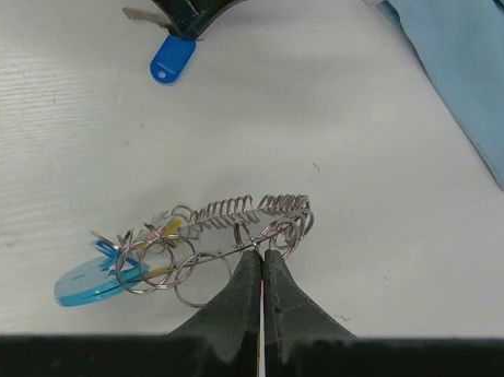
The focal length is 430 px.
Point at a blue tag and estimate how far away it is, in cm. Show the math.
Position in the image: (175, 52)
Opposite edges: (157, 81), (183, 39)
Size in pixels = sqrt((183 - 157)^2 + (81 - 39)^2) = 49 px
Physical size: about 3.8 cm
Depth = focal length * physical size / size in pixels = 430 * 3.8 / 49 = 33.3 cm
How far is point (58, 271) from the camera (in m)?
0.290
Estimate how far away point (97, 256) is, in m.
0.300
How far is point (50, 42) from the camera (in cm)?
29.2
